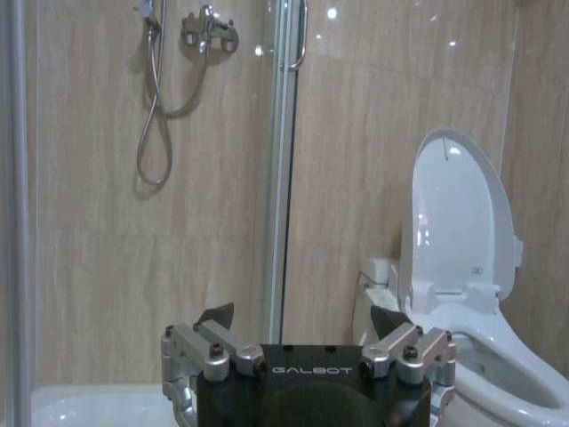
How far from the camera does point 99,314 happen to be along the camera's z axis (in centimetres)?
103.9

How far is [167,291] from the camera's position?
1.086m

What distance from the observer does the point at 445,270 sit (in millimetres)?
1004

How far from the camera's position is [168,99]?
106.0 cm

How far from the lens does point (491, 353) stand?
0.920 m

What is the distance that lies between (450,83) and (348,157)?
54.7 cm

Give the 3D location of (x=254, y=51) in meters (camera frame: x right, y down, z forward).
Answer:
(-0.140, -0.478, 1.119)

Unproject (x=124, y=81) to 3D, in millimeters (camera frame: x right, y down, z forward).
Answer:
(-594, -360, 1027)

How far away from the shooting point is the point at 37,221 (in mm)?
984

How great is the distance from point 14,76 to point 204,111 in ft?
2.453

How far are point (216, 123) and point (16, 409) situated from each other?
32.67 inches

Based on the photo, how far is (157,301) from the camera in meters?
1.080

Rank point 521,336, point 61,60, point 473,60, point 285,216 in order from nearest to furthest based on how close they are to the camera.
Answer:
point 285,216 → point 61,60 → point 521,336 → point 473,60

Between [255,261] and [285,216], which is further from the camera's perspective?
[255,261]

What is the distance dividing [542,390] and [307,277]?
747 millimetres

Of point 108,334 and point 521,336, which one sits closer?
point 108,334

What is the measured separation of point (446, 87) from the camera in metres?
1.297

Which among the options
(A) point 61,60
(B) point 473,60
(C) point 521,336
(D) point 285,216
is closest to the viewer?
(D) point 285,216

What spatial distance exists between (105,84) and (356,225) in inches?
40.33

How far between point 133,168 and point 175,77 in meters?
0.291

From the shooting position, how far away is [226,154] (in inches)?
43.72

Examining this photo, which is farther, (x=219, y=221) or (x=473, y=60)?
(x=473, y=60)

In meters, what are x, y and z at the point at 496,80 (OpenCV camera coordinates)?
(0.950, -0.471, 1.347)
